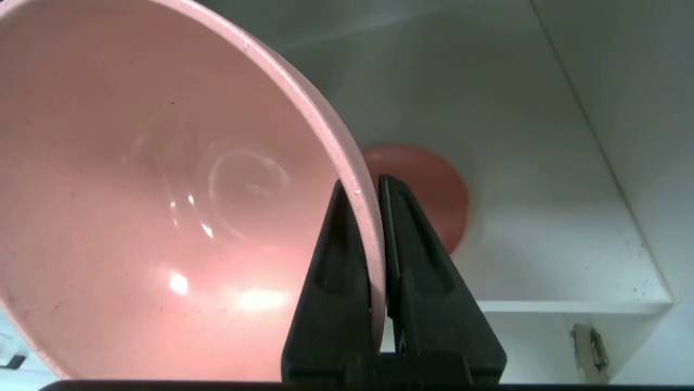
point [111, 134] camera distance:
14.9 centimetres
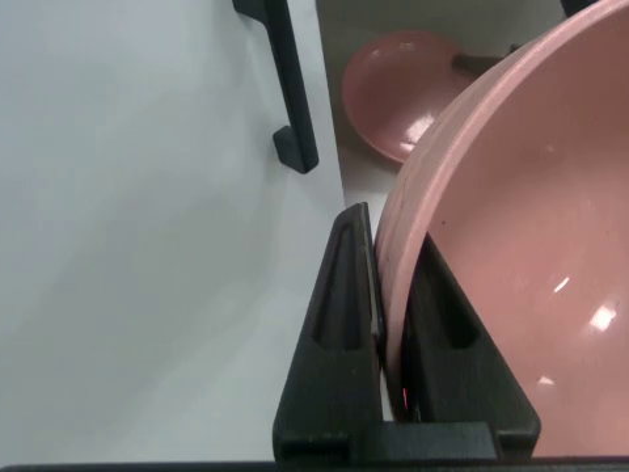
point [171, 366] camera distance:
26.5 centimetres
